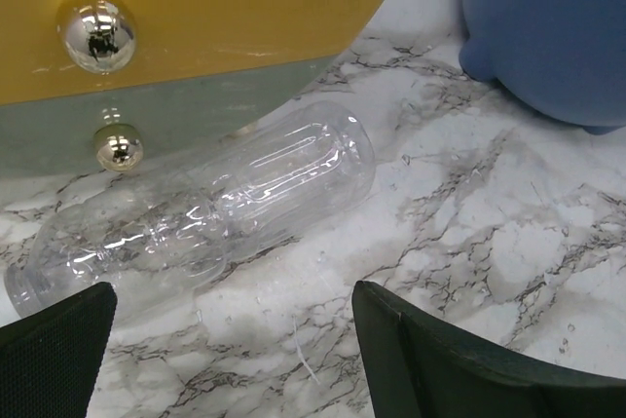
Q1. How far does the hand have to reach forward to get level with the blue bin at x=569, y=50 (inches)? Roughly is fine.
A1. Estimated 7 in.

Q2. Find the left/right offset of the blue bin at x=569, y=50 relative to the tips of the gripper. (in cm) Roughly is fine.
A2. Maybe 21 cm right.

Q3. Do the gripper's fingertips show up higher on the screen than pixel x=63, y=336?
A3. Yes.

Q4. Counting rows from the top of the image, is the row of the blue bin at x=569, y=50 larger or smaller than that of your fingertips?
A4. The row number is smaller for the blue bin at x=569, y=50.

